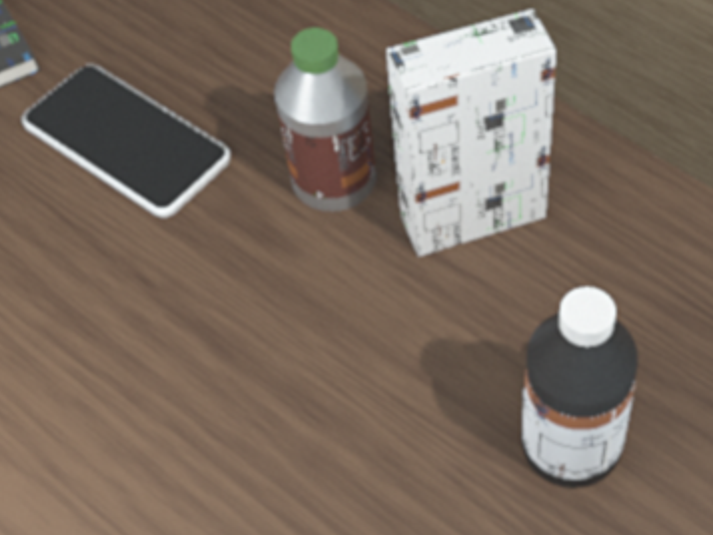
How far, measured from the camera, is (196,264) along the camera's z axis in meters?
0.96

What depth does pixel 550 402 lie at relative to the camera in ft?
2.48

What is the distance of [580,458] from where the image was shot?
80.1cm

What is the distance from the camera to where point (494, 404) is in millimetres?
877

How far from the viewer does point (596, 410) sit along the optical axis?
0.75 m

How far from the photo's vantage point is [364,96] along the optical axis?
0.91m

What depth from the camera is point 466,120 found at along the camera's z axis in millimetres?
841

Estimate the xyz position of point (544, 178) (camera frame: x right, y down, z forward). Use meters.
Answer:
(0.132, -0.062, 0.919)

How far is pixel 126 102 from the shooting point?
104.0cm

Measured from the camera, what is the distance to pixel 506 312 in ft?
3.00

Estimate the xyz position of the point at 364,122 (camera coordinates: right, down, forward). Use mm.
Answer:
(6, -100, 921)

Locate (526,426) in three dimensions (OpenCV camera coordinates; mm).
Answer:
(106, 99, 819)
